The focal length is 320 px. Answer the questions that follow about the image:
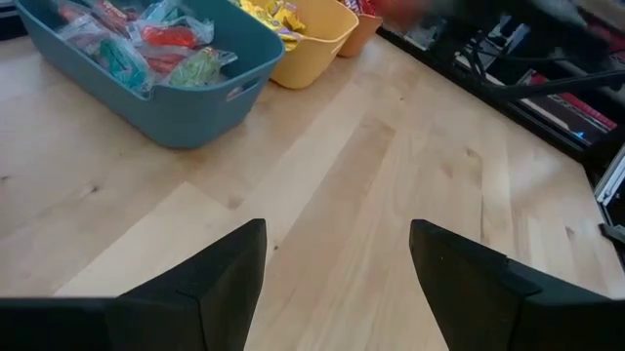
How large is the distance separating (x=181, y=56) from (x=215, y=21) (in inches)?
2.54

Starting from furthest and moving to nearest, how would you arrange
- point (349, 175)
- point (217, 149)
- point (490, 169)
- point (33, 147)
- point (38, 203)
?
point (490, 169) → point (349, 175) → point (217, 149) → point (33, 147) → point (38, 203)

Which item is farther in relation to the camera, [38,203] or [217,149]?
[217,149]

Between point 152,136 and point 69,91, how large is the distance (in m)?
0.09

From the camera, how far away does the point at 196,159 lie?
278 mm

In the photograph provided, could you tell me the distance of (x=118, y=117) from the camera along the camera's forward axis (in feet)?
0.90

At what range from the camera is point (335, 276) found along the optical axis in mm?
259

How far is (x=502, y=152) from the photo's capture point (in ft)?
1.73

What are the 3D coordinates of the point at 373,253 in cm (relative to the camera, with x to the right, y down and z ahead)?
(5.3, 6.8, 29.0)

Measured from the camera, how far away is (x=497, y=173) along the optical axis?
18.61 inches

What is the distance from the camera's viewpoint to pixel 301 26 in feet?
1.45

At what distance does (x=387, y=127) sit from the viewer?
1.421 feet

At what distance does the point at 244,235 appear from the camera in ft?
0.30

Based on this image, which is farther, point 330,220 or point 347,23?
point 347,23

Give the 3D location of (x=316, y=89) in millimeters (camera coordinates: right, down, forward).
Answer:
(2, -120, 424)

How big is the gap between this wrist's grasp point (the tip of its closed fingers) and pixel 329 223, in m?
0.18

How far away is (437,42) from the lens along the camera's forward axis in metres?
0.62

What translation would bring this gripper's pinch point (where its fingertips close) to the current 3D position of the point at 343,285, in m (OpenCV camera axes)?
(0.013, 0.068, 0.147)

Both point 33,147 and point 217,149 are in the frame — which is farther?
point 217,149

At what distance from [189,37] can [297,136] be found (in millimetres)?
141

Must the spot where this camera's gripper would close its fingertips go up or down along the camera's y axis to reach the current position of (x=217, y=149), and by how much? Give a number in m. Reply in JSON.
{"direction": "up", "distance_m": 0.046}

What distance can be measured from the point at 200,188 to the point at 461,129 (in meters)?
0.43

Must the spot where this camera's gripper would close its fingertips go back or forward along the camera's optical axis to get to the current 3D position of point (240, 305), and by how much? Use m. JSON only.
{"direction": "back", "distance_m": 0.029}

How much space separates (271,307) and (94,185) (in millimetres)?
157

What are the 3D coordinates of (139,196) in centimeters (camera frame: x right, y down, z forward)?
(-13.3, 1.3, 23.7)

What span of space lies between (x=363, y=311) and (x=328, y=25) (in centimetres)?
37.4

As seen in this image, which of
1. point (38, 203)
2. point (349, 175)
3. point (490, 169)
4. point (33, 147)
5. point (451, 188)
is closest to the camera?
point (38, 203)
